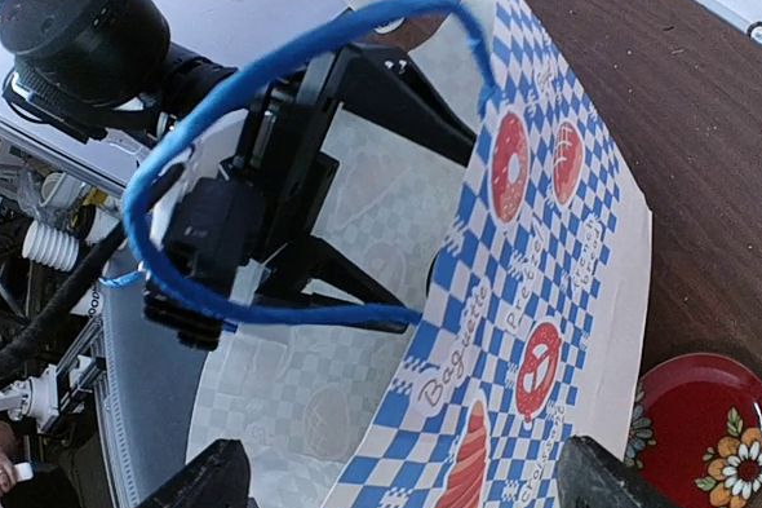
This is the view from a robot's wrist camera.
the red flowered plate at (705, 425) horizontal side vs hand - right
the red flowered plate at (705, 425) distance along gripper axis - 13 cm
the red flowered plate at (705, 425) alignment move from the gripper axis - right by 26 cm, down by 18 cm
